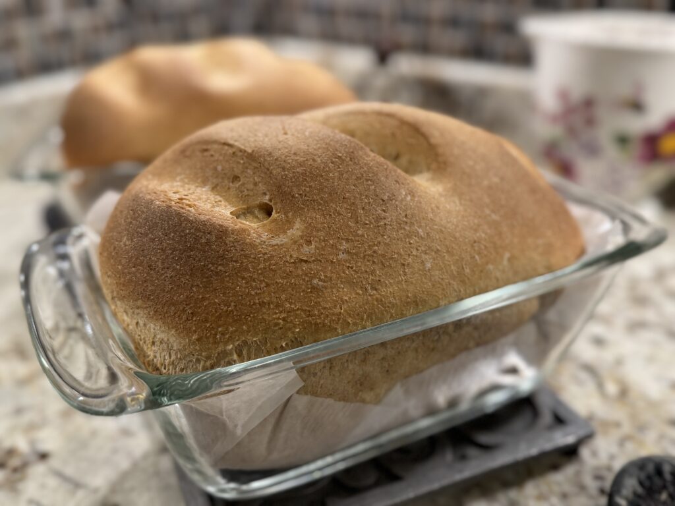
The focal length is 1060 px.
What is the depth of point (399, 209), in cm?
42.8
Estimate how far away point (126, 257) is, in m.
0.423
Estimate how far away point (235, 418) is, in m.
0.404
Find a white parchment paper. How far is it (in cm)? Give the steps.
Position in the image: (333, 422)
Endpoints: (192, 434), (585, 305)
Span in pixels = √((585 − 192)² + (434 − 305)²) = 414 px
True span ≈ 17.1 cm
Distance from the camera = focal length × true span / span in pixels = 1060 × 17.1 / 414 = 43.8 cm
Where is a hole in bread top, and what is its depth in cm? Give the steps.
Position in the image: (254, 213)
Endpoints: (229, 213), (273, 211)
Span in pixels = √((273 − 229)² + (213 − 211)²) = 44 px
True span ≈ 1.8 cm
Distance from the camera = focal length × true span / span in pixels = 1060 × 1.8 / 44 = 43.4 cm
